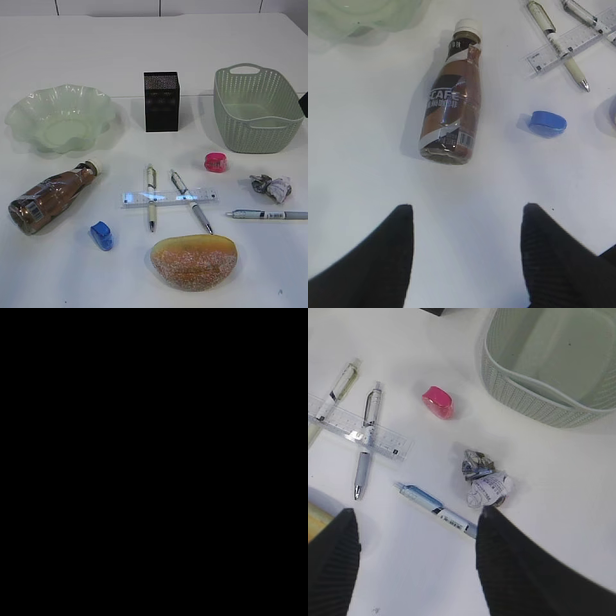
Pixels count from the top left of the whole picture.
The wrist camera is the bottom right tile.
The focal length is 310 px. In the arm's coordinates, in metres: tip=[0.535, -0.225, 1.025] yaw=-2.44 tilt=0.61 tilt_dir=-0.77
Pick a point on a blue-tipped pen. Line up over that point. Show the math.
Blue-tipped pen: at (436, 509)
Where the gripper would land: (426, 510)
Offset right in the picture ≈ 0.011 m
Offset up in the picture ≈ 0.002 m
Picture right, in the arm's axes = (cos(yaw), sin(yaw)) = (cos(-2.44), sin(-2.44)) = (-0.764, -0.645)
Picture up, in the arm's axes = (-sin(yaw), cos(yaw)) = (0.645, -0.764)
Move = offset right × picture right + offset up × picture up = 0.011 × (-0.764, -0.645) + 0.002 × (0.645, -0.764) = (-0.007, -0.009) m
Goal = tip + move = (0.535, -0.225) + (-0.007, -0.009) = (0.528, -0.234) m
Distance to move = √((-0.007)² + (-0.009)²) = 0.011 m
Lined up before the move (within 0.02 m)? 0.011 < 0.02, so yes
